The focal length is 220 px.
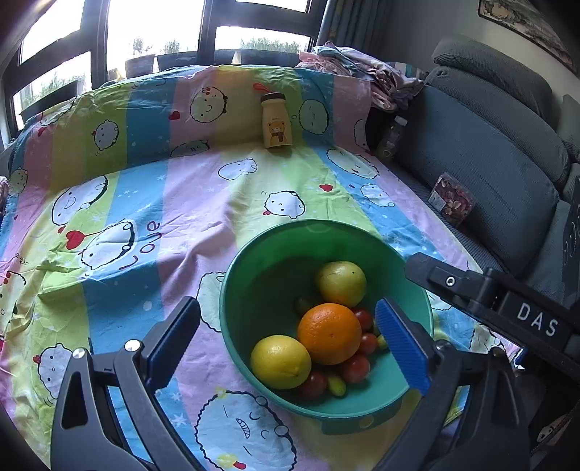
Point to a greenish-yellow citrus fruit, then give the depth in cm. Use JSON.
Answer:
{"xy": [341, 283], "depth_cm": 22.9}

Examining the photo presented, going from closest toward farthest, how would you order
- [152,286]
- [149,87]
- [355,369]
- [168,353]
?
1. [168,353]
2. [355,369]
3. [152,286]
4. [149,87]

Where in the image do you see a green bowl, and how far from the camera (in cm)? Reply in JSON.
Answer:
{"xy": [254, 261], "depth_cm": 22.8}

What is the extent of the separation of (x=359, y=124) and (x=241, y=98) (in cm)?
37.3

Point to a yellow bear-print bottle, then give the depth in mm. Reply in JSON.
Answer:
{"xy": [276, 120], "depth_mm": 464}

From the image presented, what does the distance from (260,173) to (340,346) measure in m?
0.345

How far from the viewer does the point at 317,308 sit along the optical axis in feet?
0.685

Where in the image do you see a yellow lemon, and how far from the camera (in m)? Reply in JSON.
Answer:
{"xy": [280, 361], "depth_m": 0.157}

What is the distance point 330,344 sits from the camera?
18.2 cm

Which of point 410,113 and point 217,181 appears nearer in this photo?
point 217,181

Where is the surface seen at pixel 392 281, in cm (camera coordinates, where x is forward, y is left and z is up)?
(24.0, -12.1, -5.2)

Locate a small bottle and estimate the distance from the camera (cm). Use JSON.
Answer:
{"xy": [392, 138], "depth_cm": 58.9}

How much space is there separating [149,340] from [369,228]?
0.367 metres

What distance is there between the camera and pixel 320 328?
0.189 metres

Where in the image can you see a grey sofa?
[489, 145]

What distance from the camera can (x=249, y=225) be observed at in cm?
32.7

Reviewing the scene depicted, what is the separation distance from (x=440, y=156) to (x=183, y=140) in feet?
2.301

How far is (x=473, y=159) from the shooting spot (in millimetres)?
448

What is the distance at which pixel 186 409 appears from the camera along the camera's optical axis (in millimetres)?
150

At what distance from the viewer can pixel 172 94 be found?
399 mm

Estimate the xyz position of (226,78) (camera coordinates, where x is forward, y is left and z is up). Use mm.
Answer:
(420, 156, 384)

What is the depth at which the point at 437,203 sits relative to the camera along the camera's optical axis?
0.501 metres

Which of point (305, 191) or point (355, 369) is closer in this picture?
point (355, 369)
